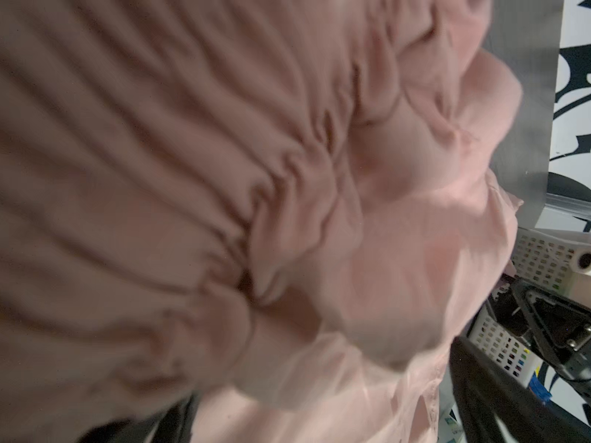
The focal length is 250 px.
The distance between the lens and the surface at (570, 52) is 303 millimetres.
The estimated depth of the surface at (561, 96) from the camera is 368 millimetres.
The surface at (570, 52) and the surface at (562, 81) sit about 58 millimetres from each other.
